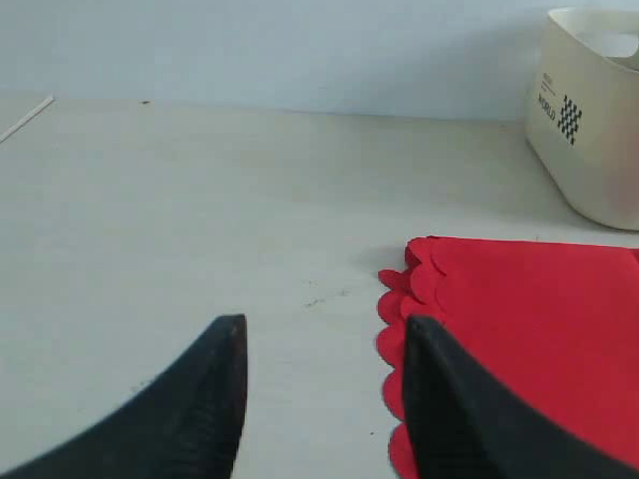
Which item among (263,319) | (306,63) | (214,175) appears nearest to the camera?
(263,319)

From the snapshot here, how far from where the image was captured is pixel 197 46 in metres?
0.487

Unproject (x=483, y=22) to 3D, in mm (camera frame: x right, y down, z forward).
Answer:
(145, -192, 458)

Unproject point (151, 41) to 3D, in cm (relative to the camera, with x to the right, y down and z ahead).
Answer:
(-15.6, -18.4, 48.8)

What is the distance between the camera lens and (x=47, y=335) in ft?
0.895

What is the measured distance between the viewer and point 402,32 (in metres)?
0.467

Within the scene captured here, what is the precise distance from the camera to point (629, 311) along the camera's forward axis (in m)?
0.287

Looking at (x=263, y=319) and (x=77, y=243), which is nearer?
(x=263, y=319)

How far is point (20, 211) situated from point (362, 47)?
1.016ft

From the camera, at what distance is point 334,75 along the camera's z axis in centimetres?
49.5

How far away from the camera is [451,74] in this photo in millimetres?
487

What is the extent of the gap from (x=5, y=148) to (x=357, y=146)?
0.954ft

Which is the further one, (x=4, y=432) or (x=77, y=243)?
(x=77, y=243)

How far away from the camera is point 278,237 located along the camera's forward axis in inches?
13.56

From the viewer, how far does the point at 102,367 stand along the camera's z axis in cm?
25.7

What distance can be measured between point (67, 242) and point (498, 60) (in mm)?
388

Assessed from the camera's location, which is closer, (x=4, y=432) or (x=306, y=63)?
(x=4, y=432)

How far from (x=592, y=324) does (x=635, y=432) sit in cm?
6.2

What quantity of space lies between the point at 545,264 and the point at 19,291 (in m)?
0.302

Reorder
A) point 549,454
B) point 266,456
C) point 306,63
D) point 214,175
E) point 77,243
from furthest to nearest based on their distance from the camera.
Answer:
point 306,63 → point 214,175 → point 77,243 → point 266,456 → point 549,454

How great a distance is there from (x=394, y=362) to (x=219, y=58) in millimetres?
352

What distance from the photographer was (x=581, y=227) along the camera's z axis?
14.13 inches

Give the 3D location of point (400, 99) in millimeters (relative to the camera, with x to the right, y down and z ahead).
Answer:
(78, -136, 505)
